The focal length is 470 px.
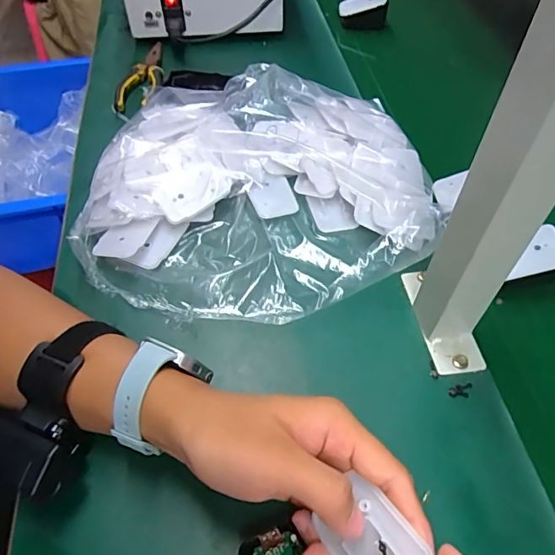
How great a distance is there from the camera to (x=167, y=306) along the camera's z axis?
39.8 centimetres

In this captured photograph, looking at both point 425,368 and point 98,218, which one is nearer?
point 425,368

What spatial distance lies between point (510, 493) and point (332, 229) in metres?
0.259

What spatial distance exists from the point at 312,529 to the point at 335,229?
0.901 feet

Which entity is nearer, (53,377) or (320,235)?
(53,377)

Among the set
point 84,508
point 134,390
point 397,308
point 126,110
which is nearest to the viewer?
point 134,390

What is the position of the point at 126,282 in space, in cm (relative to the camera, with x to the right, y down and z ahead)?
(-13.2, 0.5, 41.0)

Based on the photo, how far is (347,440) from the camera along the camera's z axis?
0.239m

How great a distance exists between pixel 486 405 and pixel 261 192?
0.280 m

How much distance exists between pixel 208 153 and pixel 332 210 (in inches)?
5.35

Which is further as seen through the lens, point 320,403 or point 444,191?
point 444,191

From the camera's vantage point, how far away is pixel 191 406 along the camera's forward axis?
26.1cm

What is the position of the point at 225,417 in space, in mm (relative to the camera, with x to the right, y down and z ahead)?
(-27, 74, 247)

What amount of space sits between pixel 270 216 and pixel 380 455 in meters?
0.276

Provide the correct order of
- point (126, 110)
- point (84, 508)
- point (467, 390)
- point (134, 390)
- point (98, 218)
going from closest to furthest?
point (134, 390), point (84, 508), point (467, 390), point (98, 218), point (126, 110)

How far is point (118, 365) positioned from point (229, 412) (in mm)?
85

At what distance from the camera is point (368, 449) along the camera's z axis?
237mm

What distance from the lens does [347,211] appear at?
0.467 meters

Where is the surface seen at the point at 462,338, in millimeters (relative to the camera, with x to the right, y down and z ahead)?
(149, 49, 381)

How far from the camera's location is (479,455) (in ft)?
1.075

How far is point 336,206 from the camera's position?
47.0 centimetres

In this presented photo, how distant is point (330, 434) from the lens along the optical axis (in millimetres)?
239

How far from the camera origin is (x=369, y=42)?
2.378 ft
